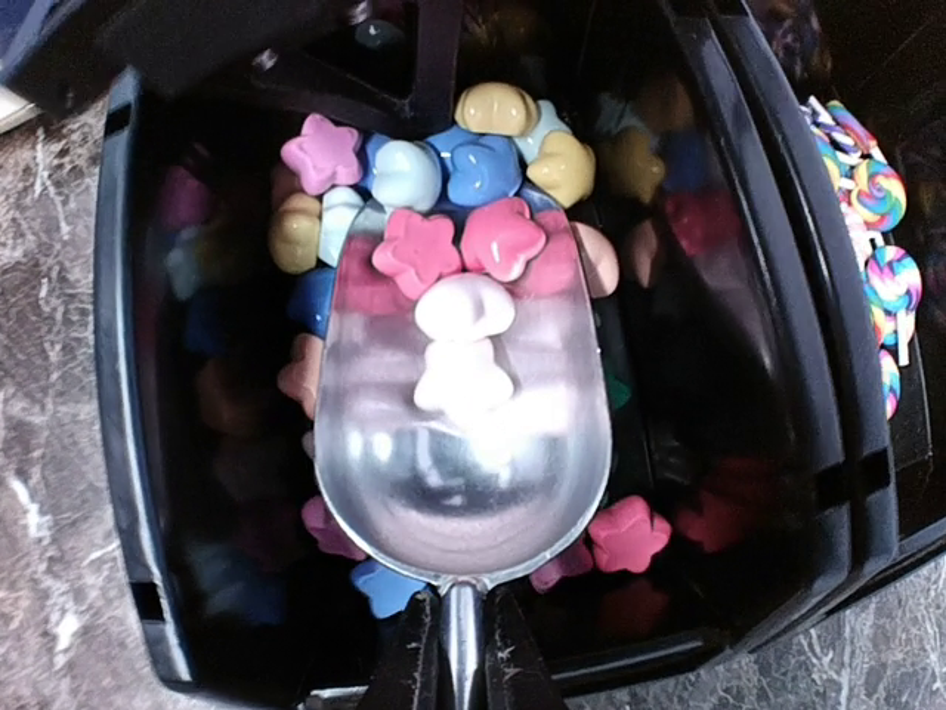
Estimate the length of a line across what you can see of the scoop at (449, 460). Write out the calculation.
True size ≈ 5.7 cm
Edges: (315, 443), (604, 480)
Size in pixels = √((604 − 315)² + (480 − 443)²) = 291 px
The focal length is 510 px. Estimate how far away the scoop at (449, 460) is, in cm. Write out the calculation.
Distance from the camera = focal length × true size ÷ size in pixels = 510 × 5.7 ÷ 291 = 10.0 cm
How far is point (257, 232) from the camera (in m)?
0.128
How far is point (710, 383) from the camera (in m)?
0.094
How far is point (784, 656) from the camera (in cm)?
14.0
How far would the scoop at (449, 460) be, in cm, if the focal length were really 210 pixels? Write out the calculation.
Distance from the camera = focal length × true size ÷ size in pixels = 210 × 5.7 ÷ 291 = 4.1 cm
